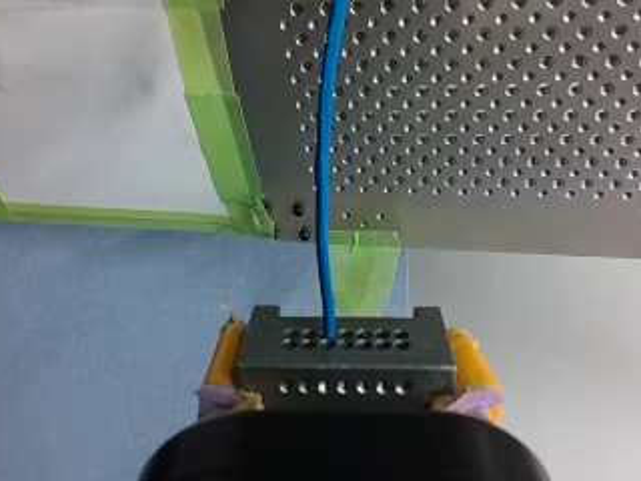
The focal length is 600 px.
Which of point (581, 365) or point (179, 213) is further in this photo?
point (581, 365)

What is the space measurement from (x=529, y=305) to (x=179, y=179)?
15.09 inches

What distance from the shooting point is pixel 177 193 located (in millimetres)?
555

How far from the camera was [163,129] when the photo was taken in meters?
0.50

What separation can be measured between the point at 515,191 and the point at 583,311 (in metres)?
0.24

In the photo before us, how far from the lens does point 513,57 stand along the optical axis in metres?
0.39

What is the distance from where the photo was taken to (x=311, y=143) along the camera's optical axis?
47.5cm

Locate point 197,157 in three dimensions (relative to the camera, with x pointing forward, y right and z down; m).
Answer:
(0.515, -0.104, -0.070)

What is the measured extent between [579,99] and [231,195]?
0.955ft

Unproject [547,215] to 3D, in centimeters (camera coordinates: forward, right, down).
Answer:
(47.7, 18.1, -2.0)

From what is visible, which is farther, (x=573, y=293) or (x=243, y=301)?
(x=243, y=301)

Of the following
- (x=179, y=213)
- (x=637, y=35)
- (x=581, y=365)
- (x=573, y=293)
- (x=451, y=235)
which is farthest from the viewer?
(x=581, y=365)

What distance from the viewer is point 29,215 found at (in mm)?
630

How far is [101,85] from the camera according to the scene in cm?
48.6

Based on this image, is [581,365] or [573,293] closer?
[573,293]

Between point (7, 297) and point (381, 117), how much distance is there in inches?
20.76

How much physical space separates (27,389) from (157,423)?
0.17 meters

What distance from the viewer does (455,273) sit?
66.0 centimetres

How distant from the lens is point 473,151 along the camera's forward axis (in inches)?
17.68

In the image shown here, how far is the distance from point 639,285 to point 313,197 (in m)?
0.37

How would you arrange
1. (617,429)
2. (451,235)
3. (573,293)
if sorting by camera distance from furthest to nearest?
(617,429) > (573,293) > (451,235)

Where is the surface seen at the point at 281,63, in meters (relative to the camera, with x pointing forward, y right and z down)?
(0.431, -0.027, -0.125)

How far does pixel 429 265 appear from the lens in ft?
2.19
